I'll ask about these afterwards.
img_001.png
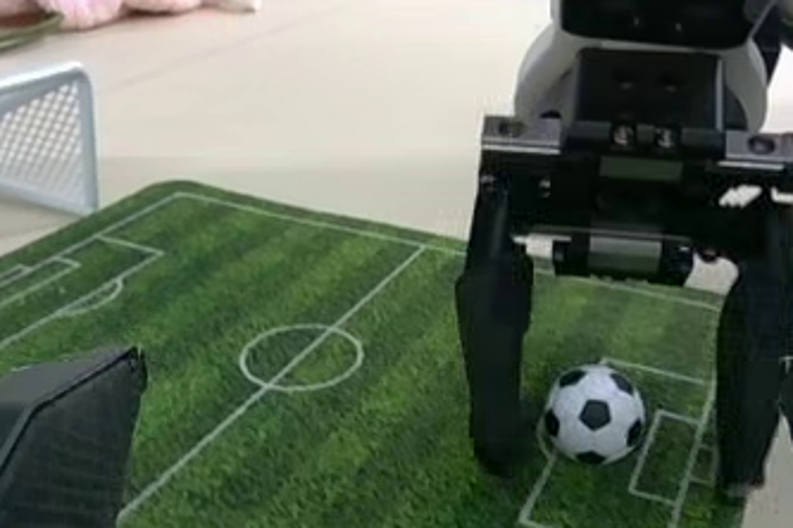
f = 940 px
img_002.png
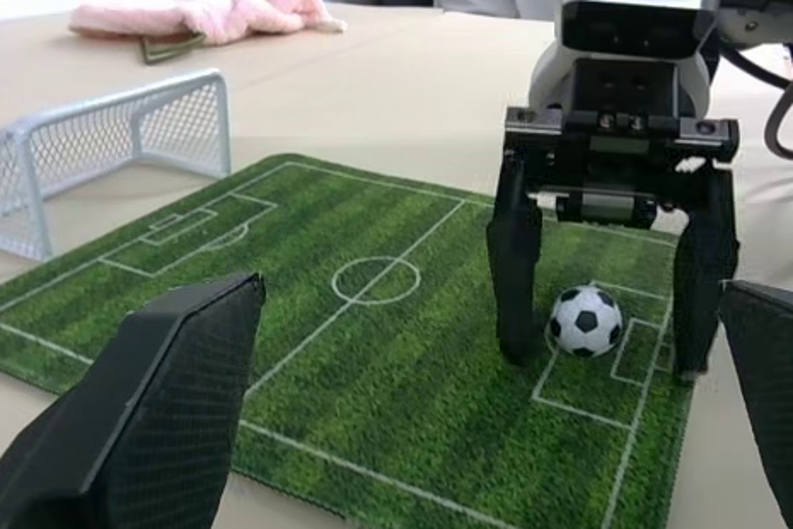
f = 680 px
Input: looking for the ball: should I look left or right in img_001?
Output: right
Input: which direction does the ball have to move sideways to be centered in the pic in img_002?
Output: left
